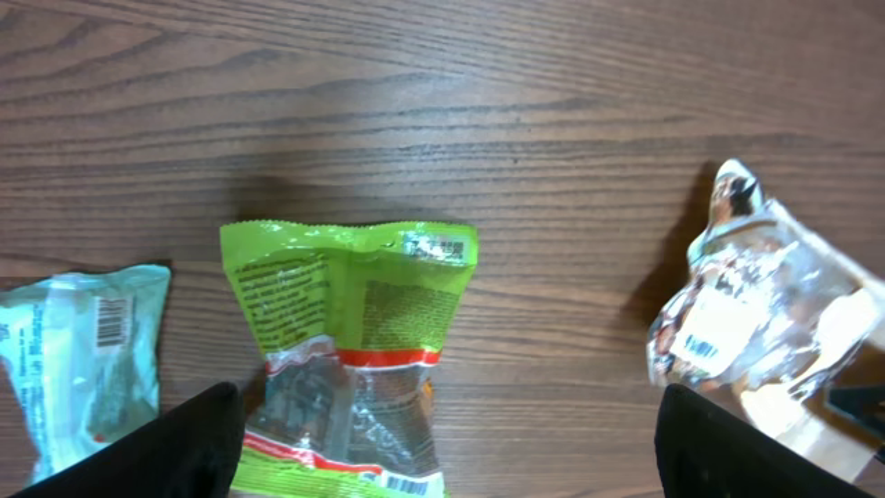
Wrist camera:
- fingertip-to-green packet located at x=349, y=291 distance: 6 inches.
- the white barcode label located at x=112, y=309 left/right of gripper: Left.
- forward reach from the fingertips to the white barcode label located at x=112, y=309: 5 inches.
